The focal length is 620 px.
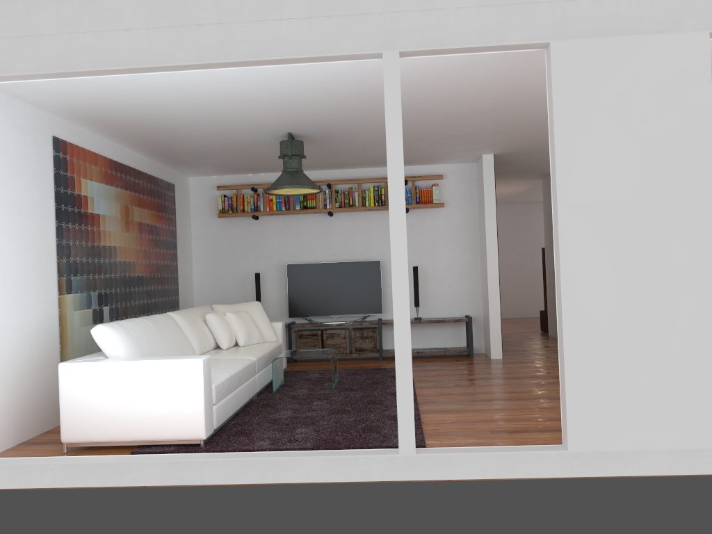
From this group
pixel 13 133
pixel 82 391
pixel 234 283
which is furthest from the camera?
pixel 234 283

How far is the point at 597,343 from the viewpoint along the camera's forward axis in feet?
10.3

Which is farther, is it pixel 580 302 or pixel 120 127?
pixel 120 127

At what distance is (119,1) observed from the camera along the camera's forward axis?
3.40 meters

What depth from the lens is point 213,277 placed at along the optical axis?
8.31 metres

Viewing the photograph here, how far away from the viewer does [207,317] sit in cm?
607

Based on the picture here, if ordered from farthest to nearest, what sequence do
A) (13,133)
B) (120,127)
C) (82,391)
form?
(120,127)
(13,133)
(82,391)

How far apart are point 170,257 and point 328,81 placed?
12.7 ft

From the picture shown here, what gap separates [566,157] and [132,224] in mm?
4722

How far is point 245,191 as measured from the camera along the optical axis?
830 cm

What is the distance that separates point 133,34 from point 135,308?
3.64 m

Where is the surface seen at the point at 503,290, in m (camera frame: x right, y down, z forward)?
(3.24, 0.51, 13.59)

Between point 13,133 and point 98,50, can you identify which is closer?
point 98,50

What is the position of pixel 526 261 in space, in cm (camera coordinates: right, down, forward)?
(375, -11, 1356)

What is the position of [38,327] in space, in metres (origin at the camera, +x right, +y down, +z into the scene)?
(-2.41, 0.46, 4.68)

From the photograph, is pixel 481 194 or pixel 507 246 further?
pixel 507 246

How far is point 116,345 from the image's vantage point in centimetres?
429

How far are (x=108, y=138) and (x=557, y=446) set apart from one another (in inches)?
192

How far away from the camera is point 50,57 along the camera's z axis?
135 inches

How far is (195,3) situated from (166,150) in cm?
341

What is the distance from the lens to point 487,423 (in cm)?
443

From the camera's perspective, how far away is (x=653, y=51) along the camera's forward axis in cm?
313

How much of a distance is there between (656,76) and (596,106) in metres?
0.33
